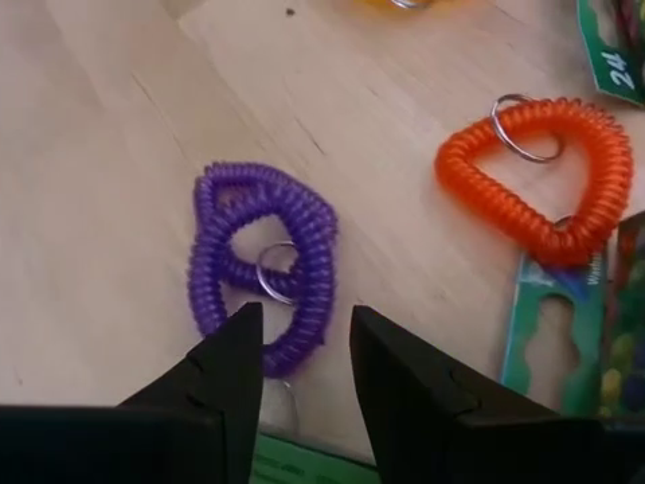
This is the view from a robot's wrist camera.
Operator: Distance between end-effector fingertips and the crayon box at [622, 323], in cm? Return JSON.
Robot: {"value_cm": 6.9}
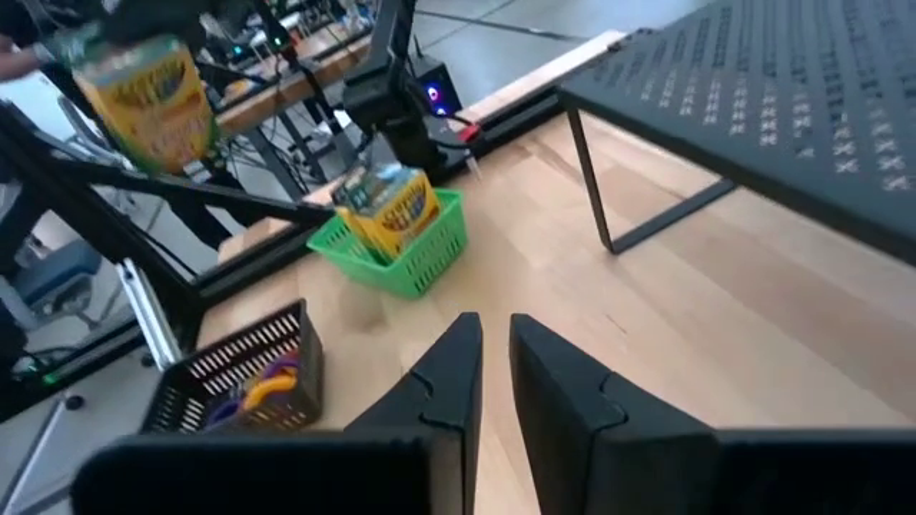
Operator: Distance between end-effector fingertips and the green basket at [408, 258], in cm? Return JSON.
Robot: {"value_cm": 31.3}
